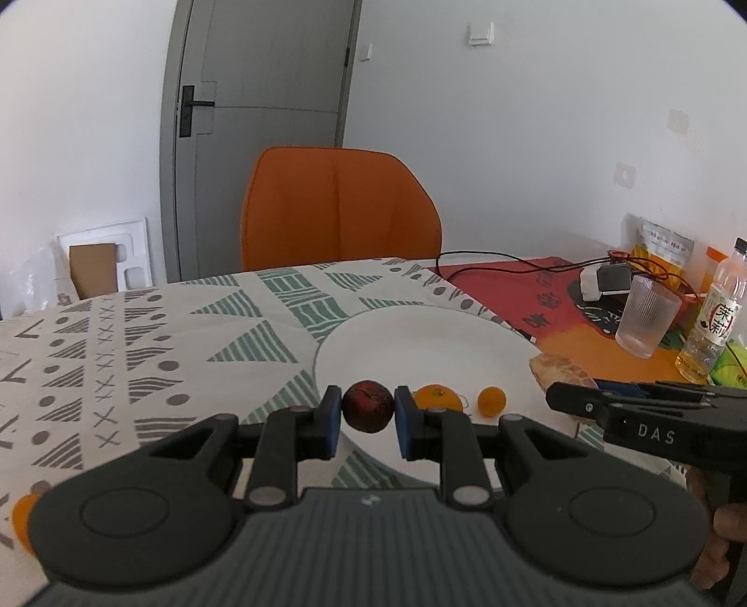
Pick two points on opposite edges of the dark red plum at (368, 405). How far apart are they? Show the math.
Real size: about 2.2 cm
Opposite edges: (368, 380), (368, 433)
Apparent size = 433 - 380 = 53 px
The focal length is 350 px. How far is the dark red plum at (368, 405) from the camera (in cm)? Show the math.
Depth = focal length * real size / apparent size = 350 * 2.2 / 53 = 14.5 cm
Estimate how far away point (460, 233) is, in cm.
109.0
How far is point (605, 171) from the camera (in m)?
0.630
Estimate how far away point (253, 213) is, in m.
0.592
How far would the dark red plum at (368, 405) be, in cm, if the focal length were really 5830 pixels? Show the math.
Depth = focal length * real size / apparent size = 5830 * 2.2 / 53 = 242.0 cm
